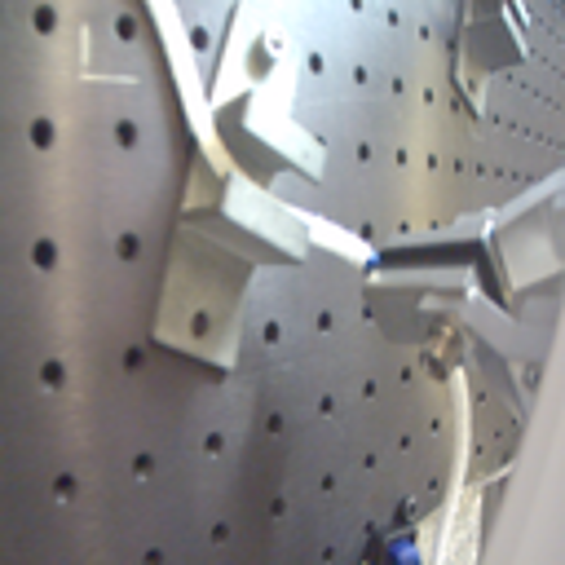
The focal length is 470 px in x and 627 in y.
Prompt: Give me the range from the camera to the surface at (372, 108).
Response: 18.7 centimeters.

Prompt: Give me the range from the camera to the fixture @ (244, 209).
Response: 11.7 centimeters.

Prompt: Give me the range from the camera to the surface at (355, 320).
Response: 18.4 centimeters.

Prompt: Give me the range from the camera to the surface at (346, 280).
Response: 18.0 centimeters.

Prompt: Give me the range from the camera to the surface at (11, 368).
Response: 10.6 centimeters.

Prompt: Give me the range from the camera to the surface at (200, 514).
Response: 14.2 centimeters.

